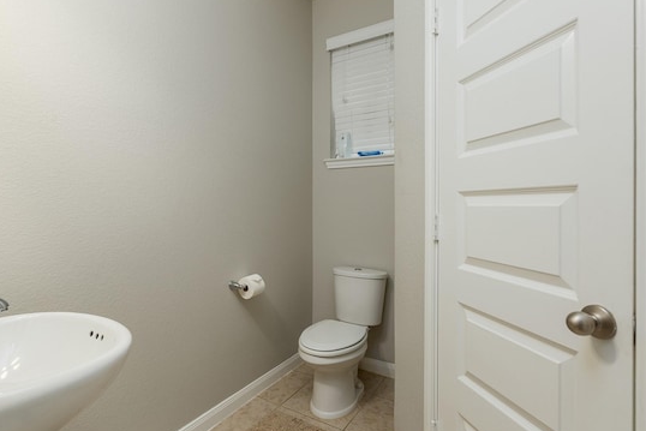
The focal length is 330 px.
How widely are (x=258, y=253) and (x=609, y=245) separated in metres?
1.65

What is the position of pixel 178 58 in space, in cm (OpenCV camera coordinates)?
(-69, -75, 151)

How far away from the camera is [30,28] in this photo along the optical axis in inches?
40.0

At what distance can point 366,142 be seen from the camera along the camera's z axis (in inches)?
95.5

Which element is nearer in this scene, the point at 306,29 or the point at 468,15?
the point at 468,15

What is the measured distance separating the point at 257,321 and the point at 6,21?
176 cm

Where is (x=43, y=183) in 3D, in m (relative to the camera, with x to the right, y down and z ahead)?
(-0.96, -0.11, 1.07)

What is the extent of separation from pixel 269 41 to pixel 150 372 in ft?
6.43

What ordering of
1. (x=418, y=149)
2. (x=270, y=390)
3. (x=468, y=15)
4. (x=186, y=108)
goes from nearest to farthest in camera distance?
(x=468, y=15) < (x=418, y=149) < (x=186, y=108) < (x=270, y=390)

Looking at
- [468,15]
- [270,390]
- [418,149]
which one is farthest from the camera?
[270,390]

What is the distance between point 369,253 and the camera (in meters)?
2.35

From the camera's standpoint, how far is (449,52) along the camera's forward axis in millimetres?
1126

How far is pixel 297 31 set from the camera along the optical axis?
2.34 m

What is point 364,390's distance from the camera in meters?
2.14

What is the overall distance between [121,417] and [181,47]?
164cm

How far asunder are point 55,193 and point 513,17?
1517 millimetres

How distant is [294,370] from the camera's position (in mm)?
2344

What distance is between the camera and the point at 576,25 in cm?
75

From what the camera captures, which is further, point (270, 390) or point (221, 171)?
point (270, 390)

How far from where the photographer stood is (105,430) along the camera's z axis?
49.7 inches

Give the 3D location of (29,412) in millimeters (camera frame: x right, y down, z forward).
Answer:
(-492, 328, 535)

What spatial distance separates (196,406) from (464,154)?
167cm

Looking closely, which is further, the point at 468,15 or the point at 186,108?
the point at 186,108
